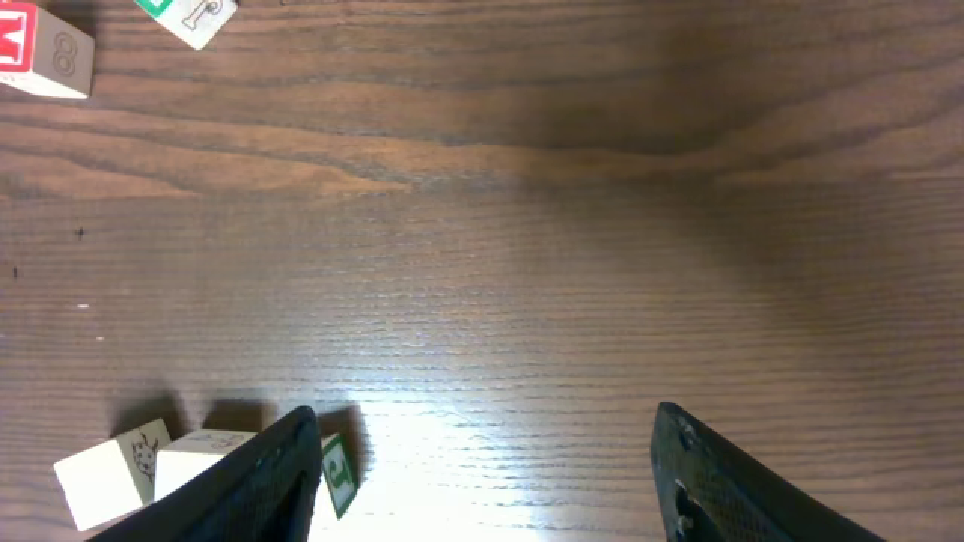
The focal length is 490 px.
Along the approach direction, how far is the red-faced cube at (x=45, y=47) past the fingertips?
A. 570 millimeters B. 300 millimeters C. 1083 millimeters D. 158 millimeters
D.
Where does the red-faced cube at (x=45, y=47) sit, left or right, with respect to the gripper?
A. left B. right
A.
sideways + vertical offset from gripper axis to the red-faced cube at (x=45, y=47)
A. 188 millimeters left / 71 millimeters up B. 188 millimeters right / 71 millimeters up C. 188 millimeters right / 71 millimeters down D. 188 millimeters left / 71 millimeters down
A.
